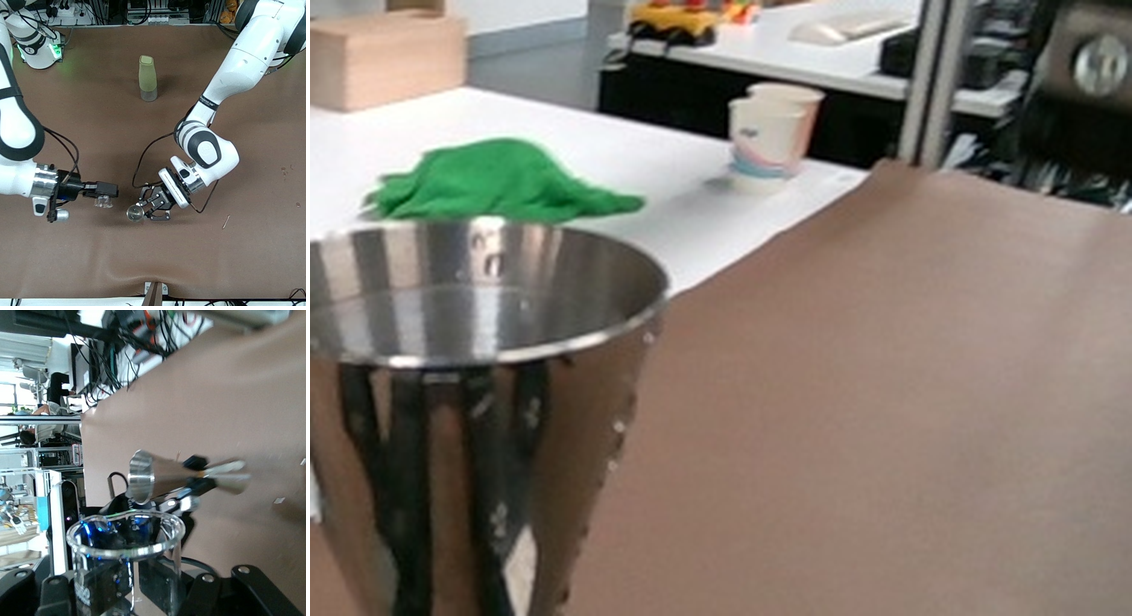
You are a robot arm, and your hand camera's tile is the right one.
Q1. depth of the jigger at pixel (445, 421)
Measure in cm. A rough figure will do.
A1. 10 cm, roughly.

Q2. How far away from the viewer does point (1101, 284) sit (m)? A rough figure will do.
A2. Around 0.99 m.

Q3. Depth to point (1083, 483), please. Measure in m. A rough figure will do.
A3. Its depth is about 0.66 m.

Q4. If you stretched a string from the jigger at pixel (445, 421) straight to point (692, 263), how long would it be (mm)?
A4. Around 818 mm.

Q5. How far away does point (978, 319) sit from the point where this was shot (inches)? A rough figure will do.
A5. 34 in, roughly.

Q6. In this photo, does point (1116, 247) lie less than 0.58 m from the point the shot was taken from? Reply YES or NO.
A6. NO

